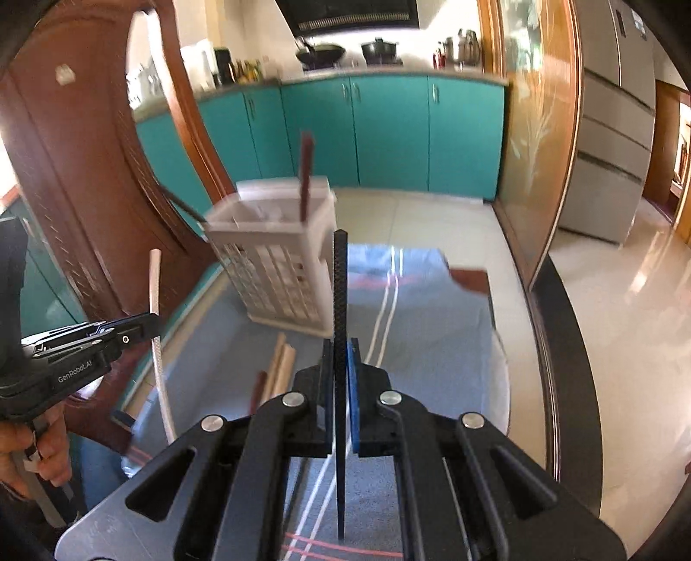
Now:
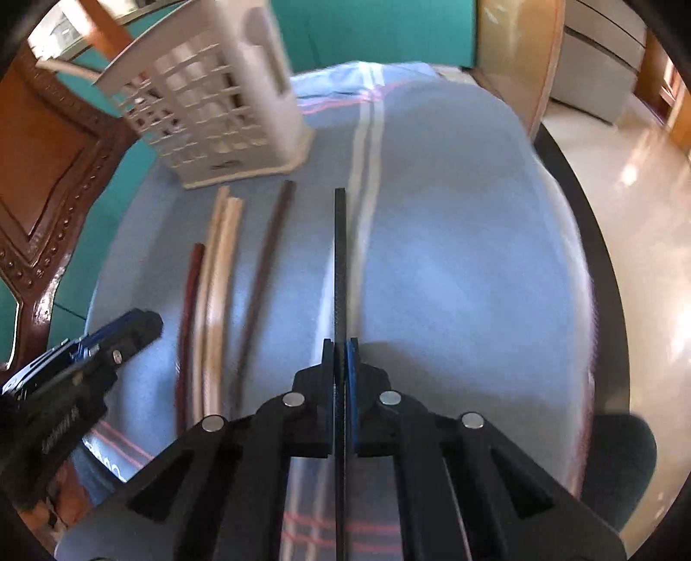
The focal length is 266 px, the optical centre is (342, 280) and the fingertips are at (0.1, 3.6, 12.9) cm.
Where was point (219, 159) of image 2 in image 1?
[282, 315]
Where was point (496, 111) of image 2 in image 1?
[471, 313]
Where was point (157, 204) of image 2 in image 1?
[228, 324]
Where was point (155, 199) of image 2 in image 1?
[226, 319]
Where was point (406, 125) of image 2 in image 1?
[409, 322]
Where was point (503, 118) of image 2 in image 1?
[474, 319]
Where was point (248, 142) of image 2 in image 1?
[306, 313]
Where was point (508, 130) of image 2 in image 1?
[476, 327]
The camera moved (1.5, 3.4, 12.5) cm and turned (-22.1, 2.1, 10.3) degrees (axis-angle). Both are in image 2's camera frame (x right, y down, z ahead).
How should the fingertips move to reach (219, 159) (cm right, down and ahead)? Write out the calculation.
In image 1: (282, 315)
Lens distortion: too large to triangulate
Depth by eye ≈ 19.1 cm
Right of the camera ≈ -10.4 cm
Down from the camera ≈ -10.2 cm
From the fingertips = (right, down, depth) − fingertips = (-10.4, -10.2, 19.1) − (0.1, 3.6, 12.9) = (-10.5, -13.8, 6.2) cm
Between the fingers? no
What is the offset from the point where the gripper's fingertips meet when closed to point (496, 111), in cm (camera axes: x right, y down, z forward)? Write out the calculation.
In image 1: (471, 313)
Lens distortion: too large to triangulate
Depth by eye ≈ 16.5 cm
Right of the camera ≈ 13.3 cm
Down from the camera ≈ -14.6 cm
From the fingertips = (right, down, depth) − fingertips = (13.3, -14.6, 16.5) − (0.1, 3.6, 12.9) = (13.2, -18.2, 3.6) cm
Between the fingers? no
